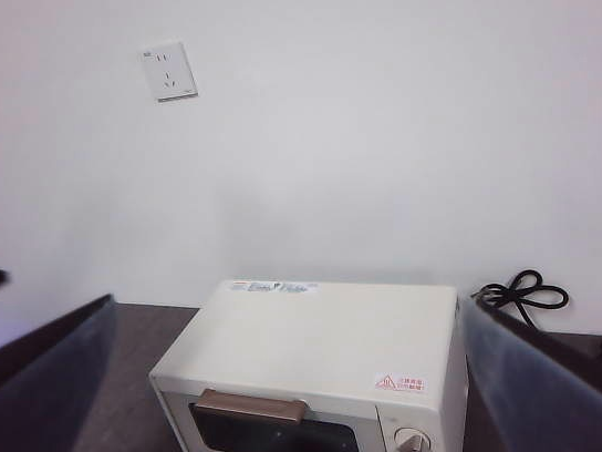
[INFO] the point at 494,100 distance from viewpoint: 70 cm.
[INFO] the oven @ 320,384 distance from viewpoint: 56 cm.
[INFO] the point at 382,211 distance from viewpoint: 84 cm.
